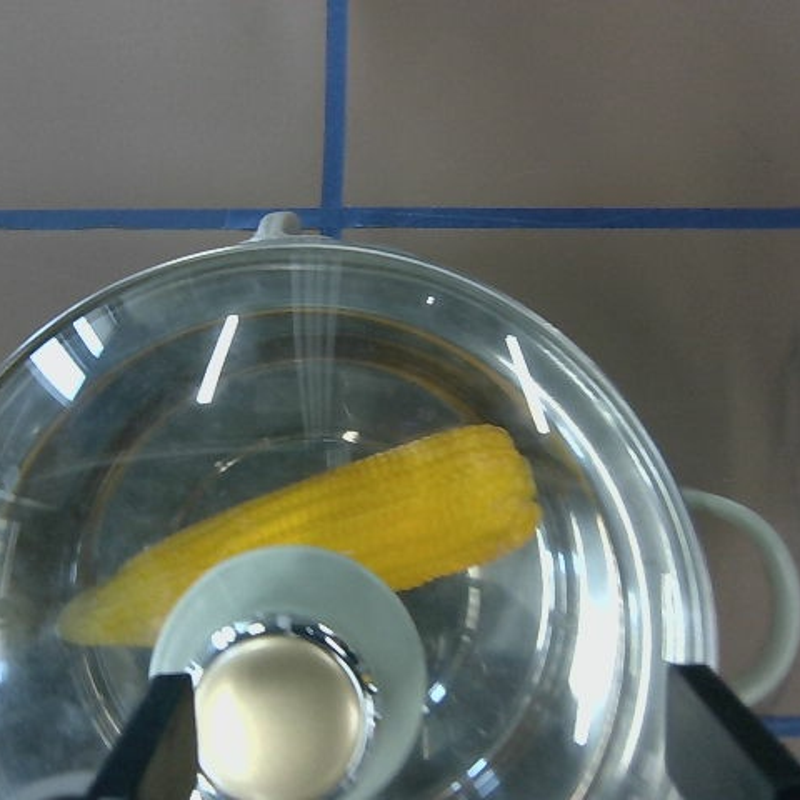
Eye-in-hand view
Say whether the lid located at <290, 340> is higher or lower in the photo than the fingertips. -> higher
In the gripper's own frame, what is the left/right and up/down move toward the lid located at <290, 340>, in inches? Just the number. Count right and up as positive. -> (-1.5, 2.7)
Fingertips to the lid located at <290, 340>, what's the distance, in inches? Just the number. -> 5.5
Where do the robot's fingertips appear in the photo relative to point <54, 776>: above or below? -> above
